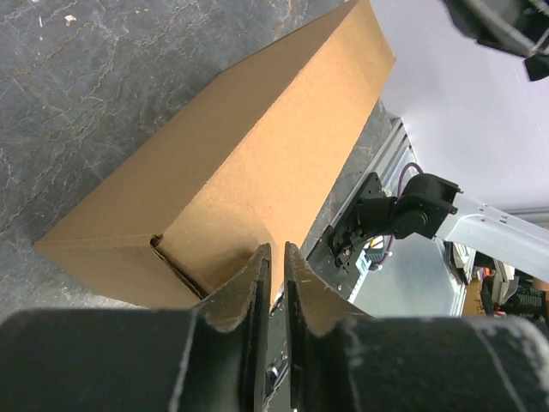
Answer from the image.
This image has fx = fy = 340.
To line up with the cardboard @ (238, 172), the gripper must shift left.
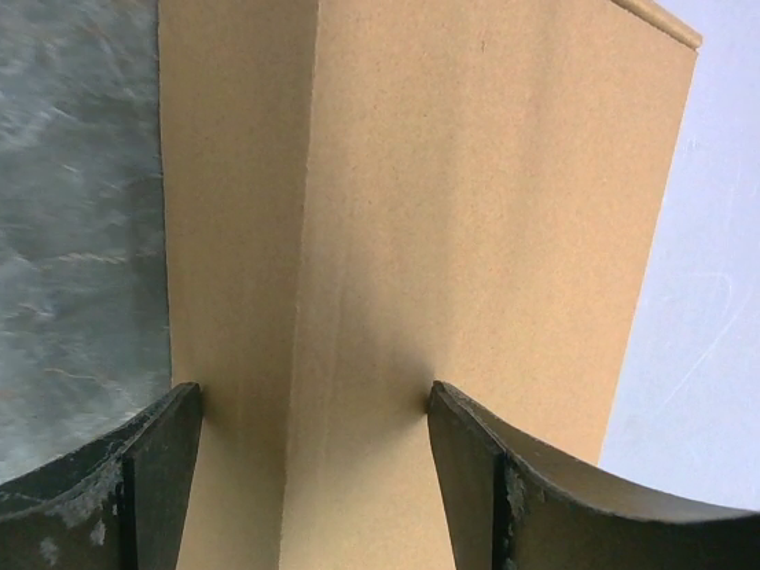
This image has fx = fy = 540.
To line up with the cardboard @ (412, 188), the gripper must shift right.
